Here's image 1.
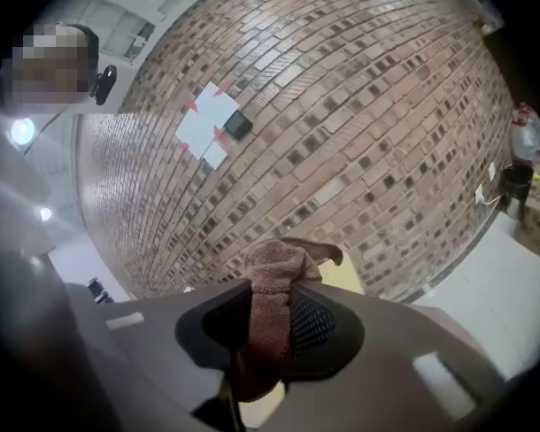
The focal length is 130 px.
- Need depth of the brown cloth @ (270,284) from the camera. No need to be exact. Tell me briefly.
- 0.09 metres, roughly.
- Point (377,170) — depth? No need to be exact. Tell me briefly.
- Estimated at 0.40 metres.
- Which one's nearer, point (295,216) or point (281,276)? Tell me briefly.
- Point (281,276) is in front.
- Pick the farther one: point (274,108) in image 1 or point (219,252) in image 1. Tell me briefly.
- Point (219,252) in image 1, I'd say.
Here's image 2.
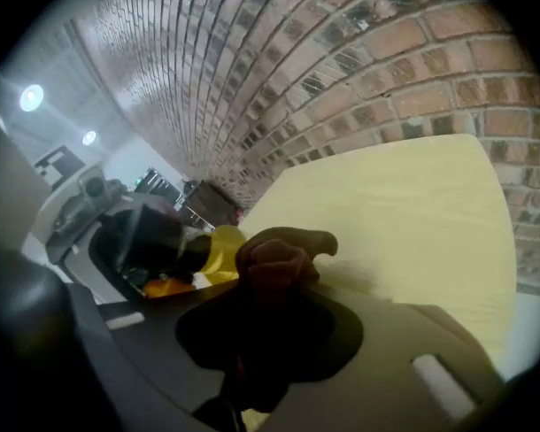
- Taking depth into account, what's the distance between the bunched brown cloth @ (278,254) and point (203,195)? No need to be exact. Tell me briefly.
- My estimate is 1.88 metres.
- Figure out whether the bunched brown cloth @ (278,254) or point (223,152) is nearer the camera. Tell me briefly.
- The bunched brown cloth @ (278,254) is in front.
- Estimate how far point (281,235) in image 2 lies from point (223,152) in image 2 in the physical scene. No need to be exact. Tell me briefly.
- It comes to 0.89 metres.
